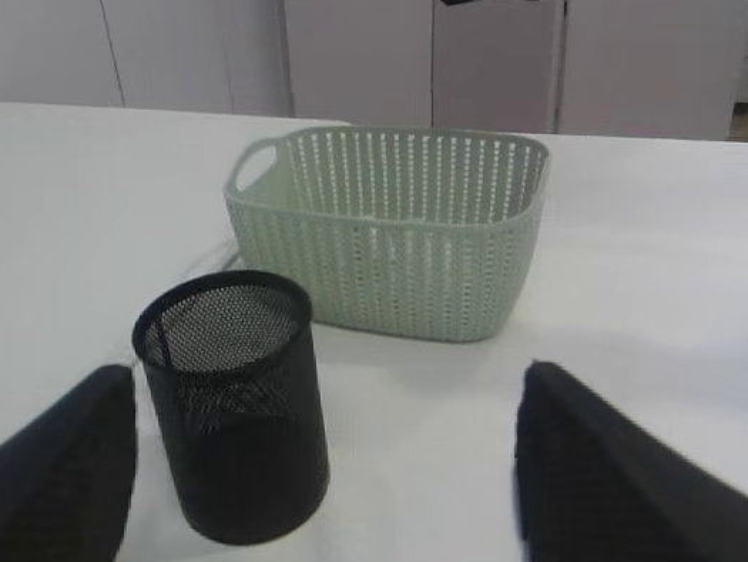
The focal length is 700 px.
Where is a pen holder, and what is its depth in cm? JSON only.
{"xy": [235, 402], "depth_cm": 30.1}
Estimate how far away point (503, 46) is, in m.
1.717
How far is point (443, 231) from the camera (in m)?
0.403
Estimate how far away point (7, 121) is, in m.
0.976
